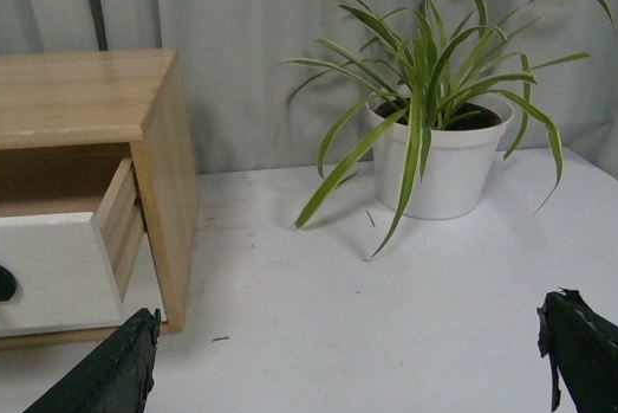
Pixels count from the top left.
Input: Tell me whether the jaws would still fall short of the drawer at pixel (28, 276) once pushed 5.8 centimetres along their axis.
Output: yep
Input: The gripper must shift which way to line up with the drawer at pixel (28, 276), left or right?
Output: left
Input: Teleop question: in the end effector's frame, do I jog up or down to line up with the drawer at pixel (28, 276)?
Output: down
